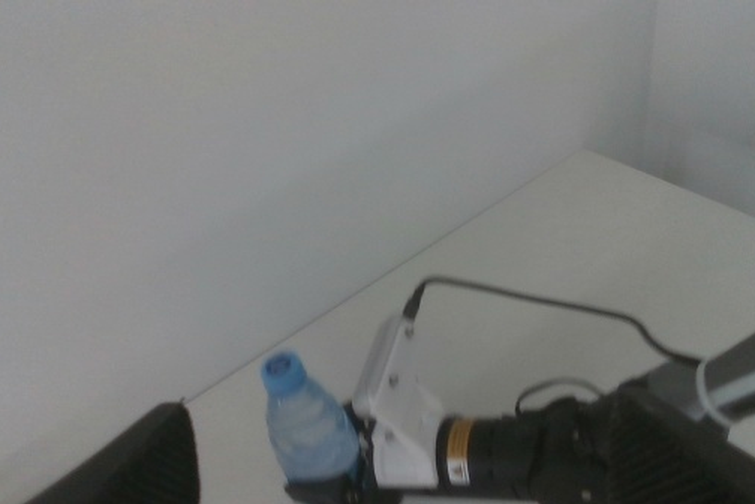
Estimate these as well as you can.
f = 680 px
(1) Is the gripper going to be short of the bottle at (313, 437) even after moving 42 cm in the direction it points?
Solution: No.
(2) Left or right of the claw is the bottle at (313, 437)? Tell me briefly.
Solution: To reach the bottle at (313, 437), the hand has to go left.
